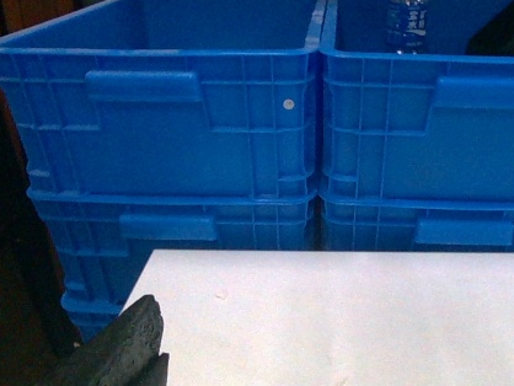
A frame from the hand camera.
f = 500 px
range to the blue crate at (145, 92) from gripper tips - 41cm
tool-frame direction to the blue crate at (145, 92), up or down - down
